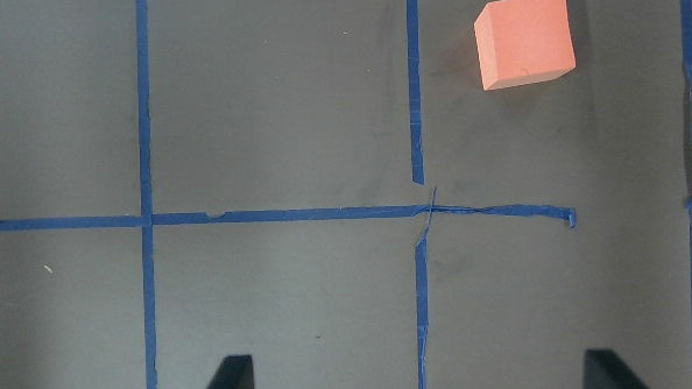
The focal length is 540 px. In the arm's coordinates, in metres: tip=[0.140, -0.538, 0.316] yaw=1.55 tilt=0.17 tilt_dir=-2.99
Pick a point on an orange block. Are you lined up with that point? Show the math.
Orange block: pixel (524, 41)
Going straight down, the gripper lands at: (403, 260)
Offset right in the image ≈ 0.095 m
Offset up in the image ≈ 0.168 m
Image right, in the arm's axes = (cos(yaw), sin(yaw)) = (cos(1.55), sin(1.55)) = (0.021, 1.000)
Image up, in the arm's axes = (-sin(yaw), cos(yaw)) = (-1.000, 0.021)
Move = offset right * image right + offset up * image up = 0.095 * (0.021, 1.000) + 0.168 * (-1.000, 0.021) = (-0.166, 0.099) m
Target = tip + move = (0.140, -0.538) + (-0.166, 0.099) = (-0.026, -0.439) m
Distance to move = sqrt((-0.166)^2 + 0.099^2) = 0.193 m
Lined up (within 0.02 m)? 0.193 >= 0.02, so no
